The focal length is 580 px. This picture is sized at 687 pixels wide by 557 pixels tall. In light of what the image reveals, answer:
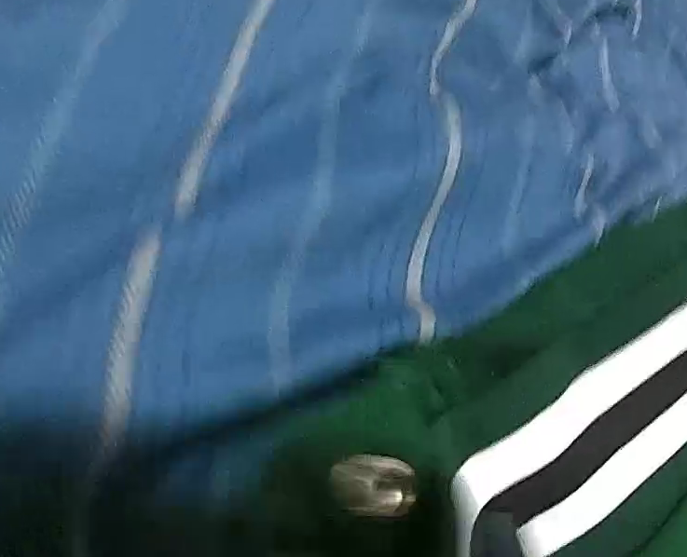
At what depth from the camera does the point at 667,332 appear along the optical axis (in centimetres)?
15.3

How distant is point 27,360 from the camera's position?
107 millimetres

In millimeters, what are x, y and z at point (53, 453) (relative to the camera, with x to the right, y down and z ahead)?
(-61, 33, 103)

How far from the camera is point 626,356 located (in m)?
0.146

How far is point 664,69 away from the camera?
299 millimetres

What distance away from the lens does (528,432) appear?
127mm

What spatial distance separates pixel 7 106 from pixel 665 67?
0.345 meters

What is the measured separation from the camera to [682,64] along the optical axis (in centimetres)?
32.4

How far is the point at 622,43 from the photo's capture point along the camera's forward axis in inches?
10.98

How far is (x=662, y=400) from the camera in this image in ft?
0.493

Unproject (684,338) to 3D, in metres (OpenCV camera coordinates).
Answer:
(0.106, 0.016, 0.155)

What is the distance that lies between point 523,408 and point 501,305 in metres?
0.044

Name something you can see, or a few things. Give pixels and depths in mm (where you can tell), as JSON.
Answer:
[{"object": "metal snap", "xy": [374, 484]}, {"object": "blue striped bedsheet", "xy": [130, 119]}, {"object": "strip", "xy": [637, 398], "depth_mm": 146}]
